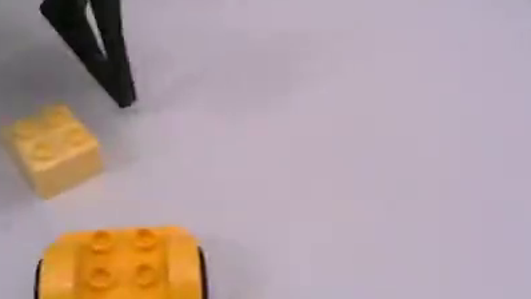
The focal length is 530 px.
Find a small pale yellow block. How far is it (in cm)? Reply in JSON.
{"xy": [52, 147], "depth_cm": 23.5}
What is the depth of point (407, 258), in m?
0.240
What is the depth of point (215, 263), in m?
0.227
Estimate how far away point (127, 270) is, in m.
0.197
